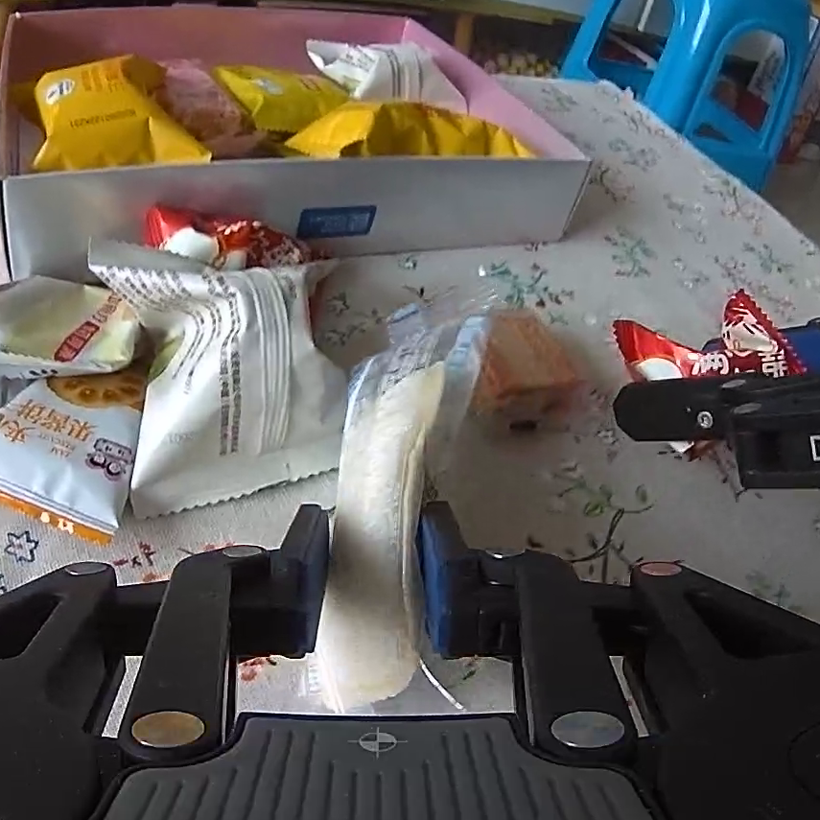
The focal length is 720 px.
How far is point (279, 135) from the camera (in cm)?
31.4
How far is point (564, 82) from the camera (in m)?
0.54
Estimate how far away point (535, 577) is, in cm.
9.4
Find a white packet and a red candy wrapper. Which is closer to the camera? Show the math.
White packet: pixel (243, 406), depth ≈ 17.9 cm
Red candy wrapper: pixel (216, 242), depth ≈ 22.4 cm
Compare the depths: 17.9 < 22.4
Closer to the camera: white packet
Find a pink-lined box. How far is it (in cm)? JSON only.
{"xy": [355, 206], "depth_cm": 27.2}
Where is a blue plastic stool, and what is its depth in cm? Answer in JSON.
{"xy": [722, 3], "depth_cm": 93.4}
